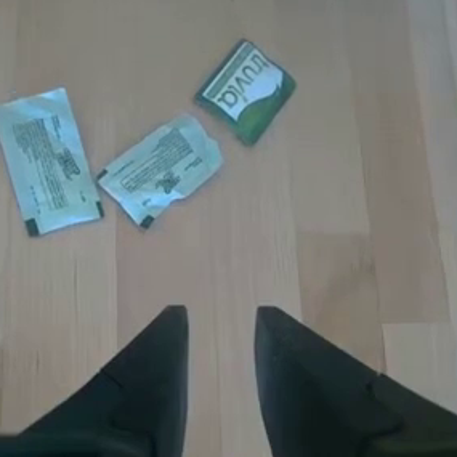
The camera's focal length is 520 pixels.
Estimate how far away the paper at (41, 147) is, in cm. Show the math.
Real size ≈ 6.1 cm
Opposite edges: (27, 99), (66, 225)
Apparent size = √((66 − 27)² + (225 − 99)²) = 132 px
Distance = focal length × real size ÷ apparent size = 520 × 6.1 ÷ 132 = 24.0 cm
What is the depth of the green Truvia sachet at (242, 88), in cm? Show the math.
Real size ≈ 3.8 cm
Opposite edges: (218, 68), (274, 115)
Apparent size = √((274 − 218)² + (115 − 68)²) = 73 px
Distance = focal length × real size ÷ apparent size = 520 × 3.8 ÷ 73 = 27.1 cm
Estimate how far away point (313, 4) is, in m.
0.305
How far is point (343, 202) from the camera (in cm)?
28.0
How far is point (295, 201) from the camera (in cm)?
27.1
